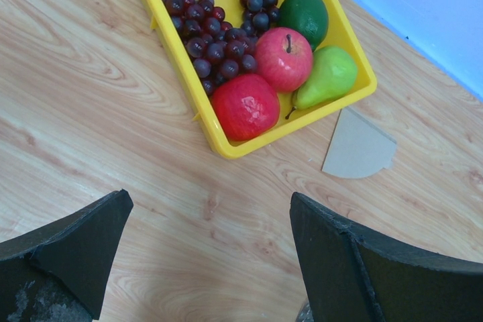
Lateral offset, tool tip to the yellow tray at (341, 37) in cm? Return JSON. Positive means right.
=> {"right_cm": 17.8}
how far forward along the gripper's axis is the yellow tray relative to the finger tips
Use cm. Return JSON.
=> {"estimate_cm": 29.6}
